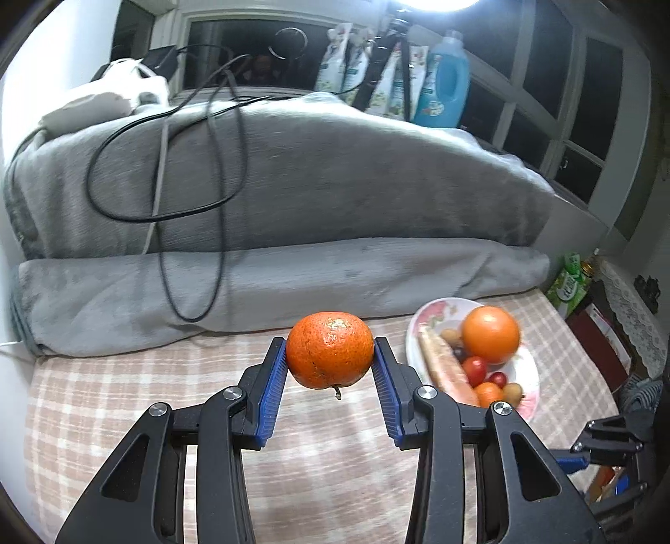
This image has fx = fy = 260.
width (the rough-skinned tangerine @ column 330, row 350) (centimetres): 3.8
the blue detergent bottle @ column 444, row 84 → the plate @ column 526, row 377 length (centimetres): 64.1
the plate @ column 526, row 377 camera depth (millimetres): 218
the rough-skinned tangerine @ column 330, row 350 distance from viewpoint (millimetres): 99
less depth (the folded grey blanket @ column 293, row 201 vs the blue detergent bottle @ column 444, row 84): folded grey blanket
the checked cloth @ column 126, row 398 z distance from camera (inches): 6.3
